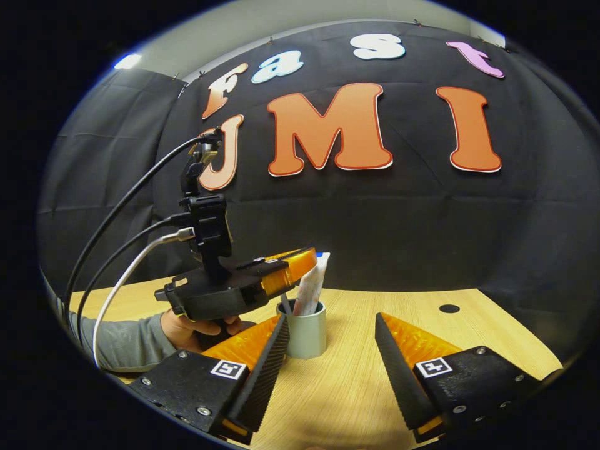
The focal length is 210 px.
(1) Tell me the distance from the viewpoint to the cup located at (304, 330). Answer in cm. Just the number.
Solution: 24.2
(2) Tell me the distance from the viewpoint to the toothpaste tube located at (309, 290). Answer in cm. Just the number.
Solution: 25.9
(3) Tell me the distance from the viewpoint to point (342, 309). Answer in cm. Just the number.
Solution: 41.8
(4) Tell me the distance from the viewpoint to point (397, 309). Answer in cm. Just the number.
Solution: 37.3
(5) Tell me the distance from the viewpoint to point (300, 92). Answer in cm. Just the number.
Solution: 48.8
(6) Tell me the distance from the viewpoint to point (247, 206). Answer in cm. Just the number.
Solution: 66.1
